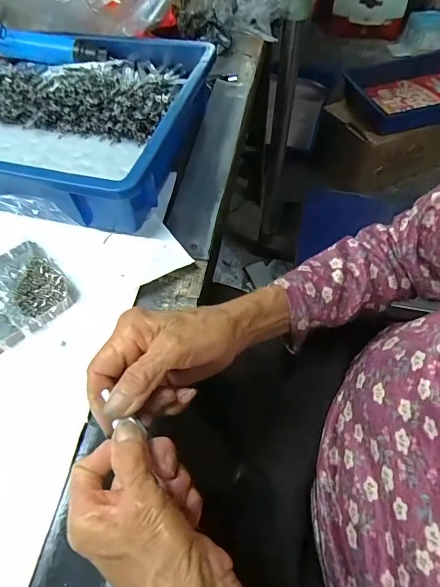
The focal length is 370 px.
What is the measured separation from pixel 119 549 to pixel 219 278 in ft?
3.270

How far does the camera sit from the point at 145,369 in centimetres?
22.9

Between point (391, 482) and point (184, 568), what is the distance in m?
0.142

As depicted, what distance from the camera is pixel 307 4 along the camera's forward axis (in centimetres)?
64.4

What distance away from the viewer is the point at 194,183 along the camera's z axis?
0.459 m

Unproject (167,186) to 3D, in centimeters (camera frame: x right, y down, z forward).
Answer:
(-6.1, -12.5, 43.0)

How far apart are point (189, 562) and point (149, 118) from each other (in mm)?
437

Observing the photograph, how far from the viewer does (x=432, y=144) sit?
1334 millimetres

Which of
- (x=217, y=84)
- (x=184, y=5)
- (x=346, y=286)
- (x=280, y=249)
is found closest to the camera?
(x=346, y=286)

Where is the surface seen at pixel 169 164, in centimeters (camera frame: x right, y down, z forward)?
(-6.2, -15.9, 45.2)

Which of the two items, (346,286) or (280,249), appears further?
(280,249)

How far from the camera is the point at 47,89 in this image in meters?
0.466

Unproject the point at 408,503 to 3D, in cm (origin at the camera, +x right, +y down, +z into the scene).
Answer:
(11.3, 12.6, 23.0)

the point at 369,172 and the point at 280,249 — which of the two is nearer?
the point at 280,249

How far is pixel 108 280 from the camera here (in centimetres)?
35.2

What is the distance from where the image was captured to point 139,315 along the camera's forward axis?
24.6 cm

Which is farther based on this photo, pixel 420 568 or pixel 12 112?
pixel 12 112

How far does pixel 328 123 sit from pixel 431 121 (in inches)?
12.85

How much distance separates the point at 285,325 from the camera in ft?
0.985

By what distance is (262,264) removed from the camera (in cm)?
122.3

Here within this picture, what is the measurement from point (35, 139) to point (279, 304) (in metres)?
0.418

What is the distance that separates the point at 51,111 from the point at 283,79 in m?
0.847

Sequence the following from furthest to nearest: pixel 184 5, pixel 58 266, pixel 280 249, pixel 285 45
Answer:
pixel 280 249
pixel 285 45
pixel 184 5
pixel 58 266
